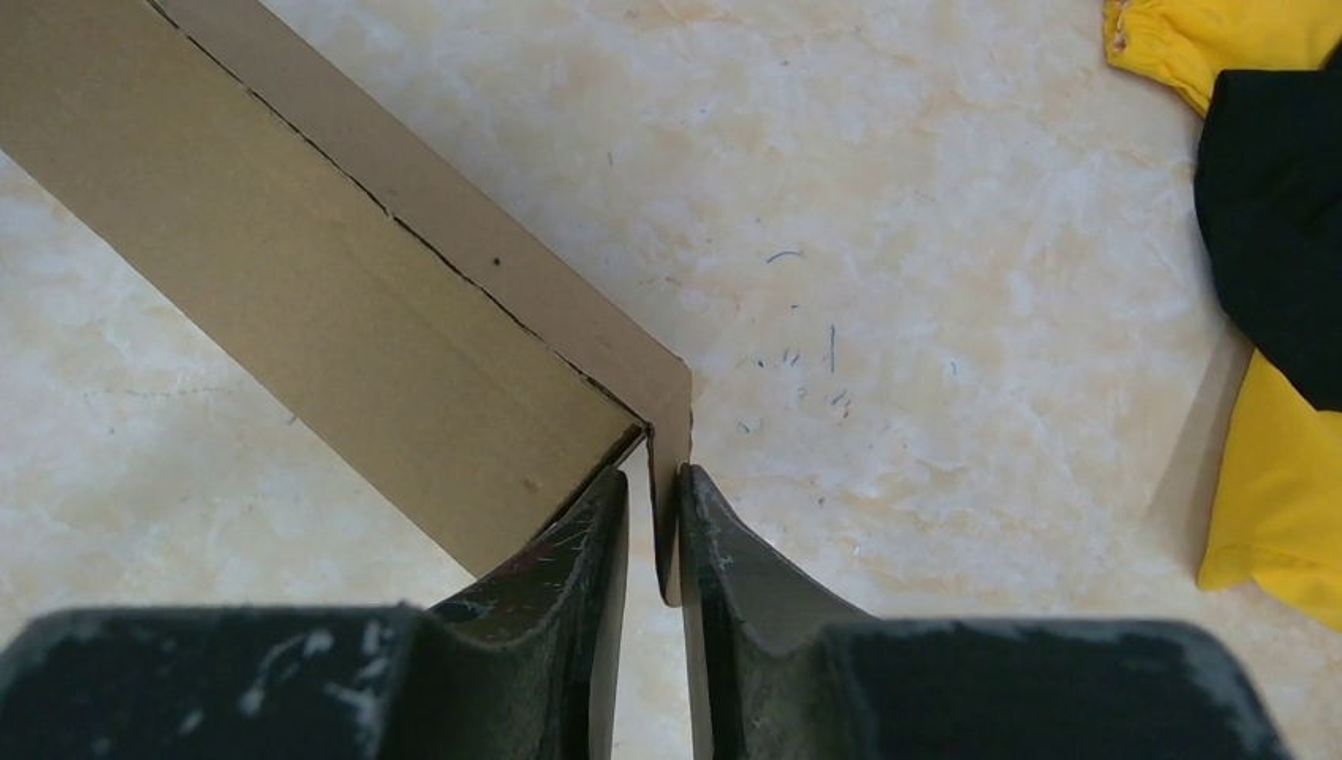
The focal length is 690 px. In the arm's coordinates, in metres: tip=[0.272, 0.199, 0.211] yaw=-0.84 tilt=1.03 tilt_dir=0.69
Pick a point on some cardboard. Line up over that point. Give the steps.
Cardboard: pixel (426, 336)
Spot straight below the gripper: (628, 487)
Error right in the picture ~ -0.053 m
Error up in the picture ~ 0.033 m
Picture right, in the arm's axes = (cos(yaw), sin(yaw)) = (cos(-0.84), sin(-0.84)) = (0.667, -0.745)
Picture up, in the arm's axes = (-sin(yaw), cos(yaw)) = (0.745, 0.667)
Move = error right * picture right + error up * picture up = -0.053 * (0.667, -0.745) + 0.033 * (0.745, 0.667) = (-0.011, 0.061) m
Goal = tip + move = (0.272, 0.199) + (-0.011, 0.061) = (0.261, 0.260) m
Distance to move = sqrt((-0.011)**2 + 0.061**2) = 0.062 m
Lined up before moving (within 0.02 m)? 0.062 >= 0.02, so no
